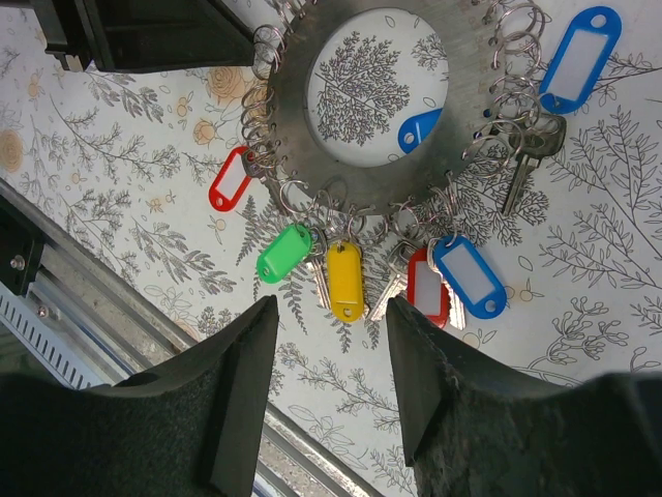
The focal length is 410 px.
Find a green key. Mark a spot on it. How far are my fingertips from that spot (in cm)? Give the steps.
Where the fingertips would meet: at (332, 303), depth: about 14.9 cm
Green key: at (293, 243), depth: about 25.7 cm
Forward = object depth - fingertip depth = 25.7 - 14.9 = 10.8 cm
Right of the fingertips: about -2.5 cm
Down from the fingertips: about -2.4 cm
Total distance = sqrt(forward^2 + right^2 + down^2) = sqrt(10.8^2 + (-2.5)^2 + (-2.4)^2) = 11.3 cm
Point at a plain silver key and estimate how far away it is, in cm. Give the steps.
Pixel: (400, 254)
Edges: (380, 320), (407, 243)
Apparent size = sqrt((407 - 380)^2 + (320 - 243)^2) = 82 px
True size: about 4.9 cm
Distance = focal length * true size / apparent size = 410 * 4.9 / 82 = 24.5 cm
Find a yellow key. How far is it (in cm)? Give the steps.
Pixel: (343, 259)
Edges: (342, 241), (348, 322)
Apparent size = sqrt((348 - 342)^2 + (322 - 241)^2) = 81 px
True size: about 4.9 cm
Distance = focal length * true size / apparent size = 410 * 4.9 / 81 = 24.8 cm
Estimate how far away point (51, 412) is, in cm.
3.7
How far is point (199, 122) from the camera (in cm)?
28.4
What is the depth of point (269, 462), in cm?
28.9
